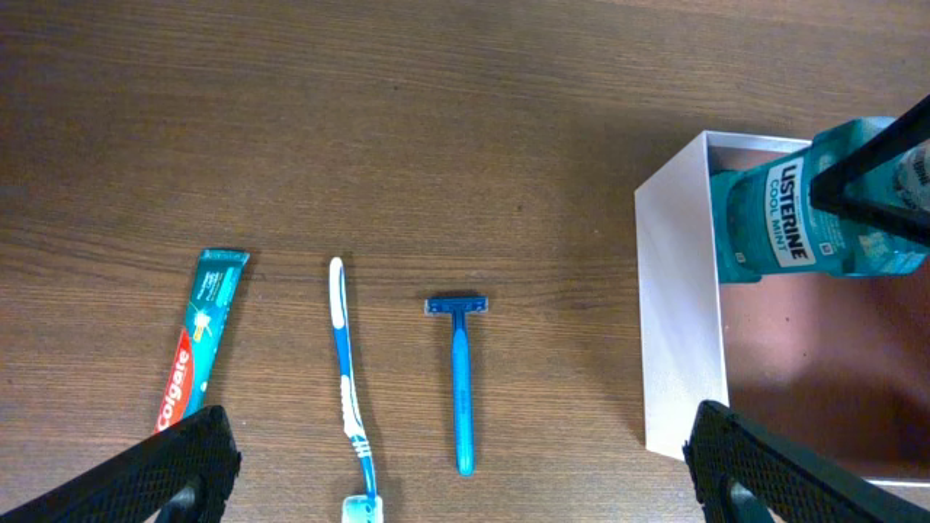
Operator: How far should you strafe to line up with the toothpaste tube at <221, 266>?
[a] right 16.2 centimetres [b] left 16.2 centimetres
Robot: [b]
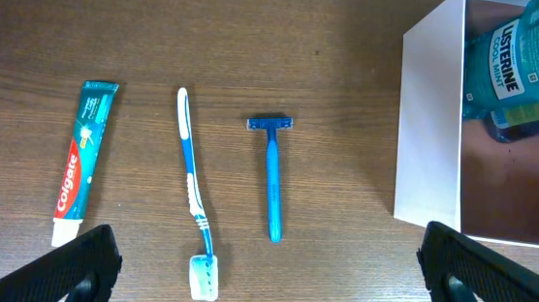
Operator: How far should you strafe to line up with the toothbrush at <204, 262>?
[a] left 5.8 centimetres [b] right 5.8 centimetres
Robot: [a]
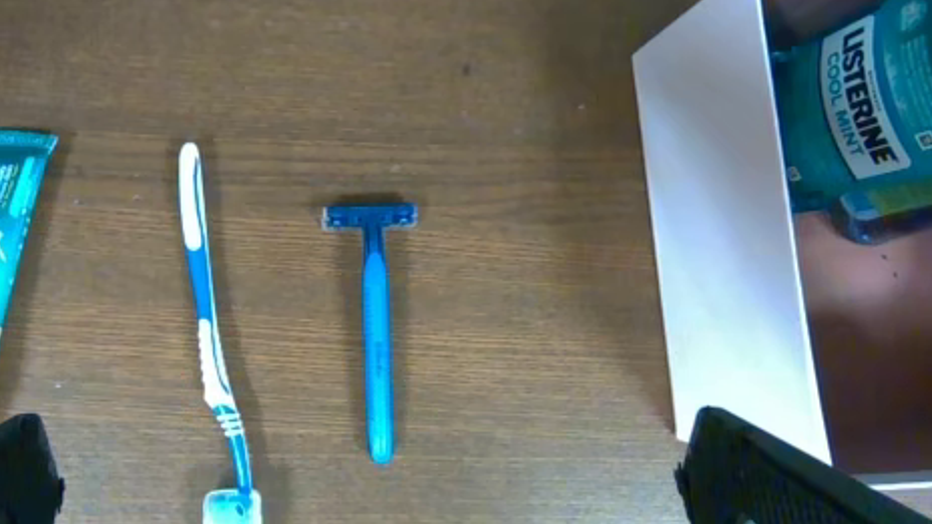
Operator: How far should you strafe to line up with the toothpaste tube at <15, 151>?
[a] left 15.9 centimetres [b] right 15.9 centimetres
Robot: [a]
